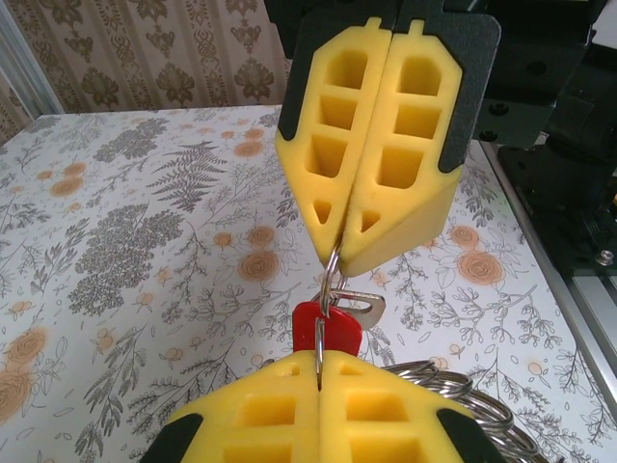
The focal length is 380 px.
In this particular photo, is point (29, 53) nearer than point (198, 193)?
No

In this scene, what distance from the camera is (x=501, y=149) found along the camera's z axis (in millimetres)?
458

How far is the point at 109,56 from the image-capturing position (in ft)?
2.06

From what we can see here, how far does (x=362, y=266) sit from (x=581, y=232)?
0.34 metres

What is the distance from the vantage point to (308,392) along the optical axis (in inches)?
2.76

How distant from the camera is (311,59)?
0.10 m

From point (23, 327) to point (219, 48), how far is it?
1.592 ft

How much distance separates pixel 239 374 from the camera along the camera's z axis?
0.916 feet

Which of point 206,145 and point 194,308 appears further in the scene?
point 206,145

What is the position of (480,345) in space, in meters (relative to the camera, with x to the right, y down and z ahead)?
(0.128, 0.086, 0.282)

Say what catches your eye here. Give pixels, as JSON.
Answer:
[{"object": "red key", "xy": [330, 328]}]

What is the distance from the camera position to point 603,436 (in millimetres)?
233

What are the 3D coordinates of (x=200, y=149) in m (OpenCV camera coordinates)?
(-0.156, -0.115, 0.524)

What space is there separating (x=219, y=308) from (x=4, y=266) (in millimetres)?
244

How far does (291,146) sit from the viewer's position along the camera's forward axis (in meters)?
0.10

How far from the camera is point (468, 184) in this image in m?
0.42

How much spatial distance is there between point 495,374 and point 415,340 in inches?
2.30
